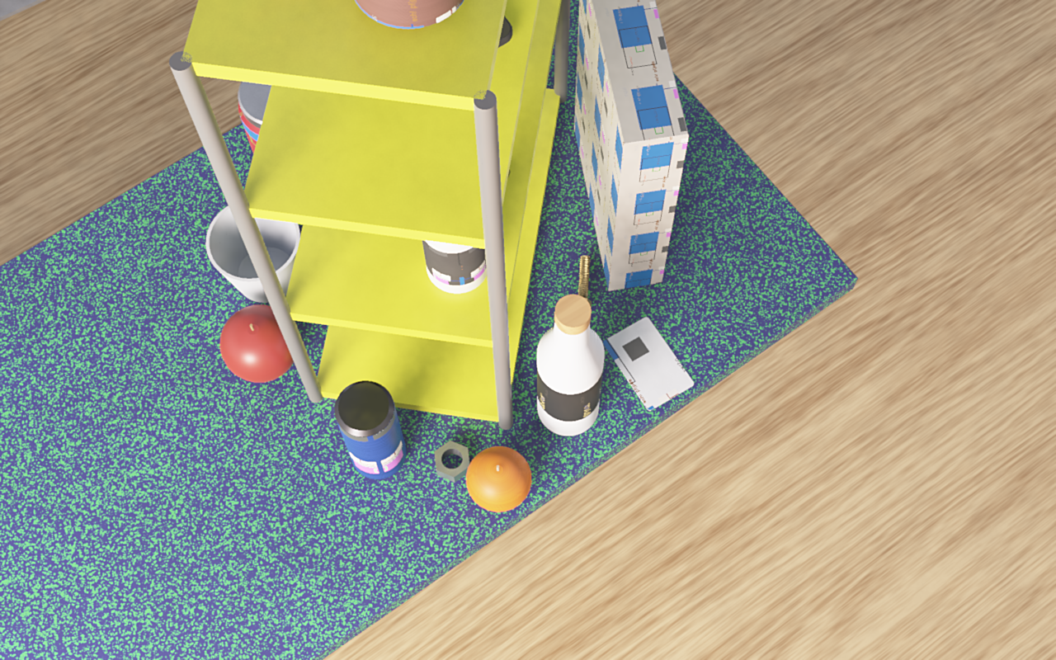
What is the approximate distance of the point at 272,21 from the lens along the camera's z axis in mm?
895

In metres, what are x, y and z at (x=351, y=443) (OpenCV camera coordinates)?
(-0.158, 0.102, 1.292)

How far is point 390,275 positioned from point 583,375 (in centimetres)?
19.0

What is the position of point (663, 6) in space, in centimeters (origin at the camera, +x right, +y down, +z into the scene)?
(23.0, -54.9, 244.6)

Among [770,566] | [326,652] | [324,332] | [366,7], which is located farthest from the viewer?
[770,566]

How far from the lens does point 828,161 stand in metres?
2.33

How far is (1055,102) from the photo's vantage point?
236.5cm

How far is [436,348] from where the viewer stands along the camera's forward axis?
56.01 inches

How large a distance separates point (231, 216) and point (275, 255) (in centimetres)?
7.3

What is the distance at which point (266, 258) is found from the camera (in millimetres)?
1128

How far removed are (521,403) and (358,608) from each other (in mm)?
251

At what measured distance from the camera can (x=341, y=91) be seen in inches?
34.93

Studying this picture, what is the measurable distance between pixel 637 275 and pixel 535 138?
0.21 meters

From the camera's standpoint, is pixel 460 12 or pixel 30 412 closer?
pixel 460 12

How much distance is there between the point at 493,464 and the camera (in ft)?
4.37

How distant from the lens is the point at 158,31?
2433 millimetres
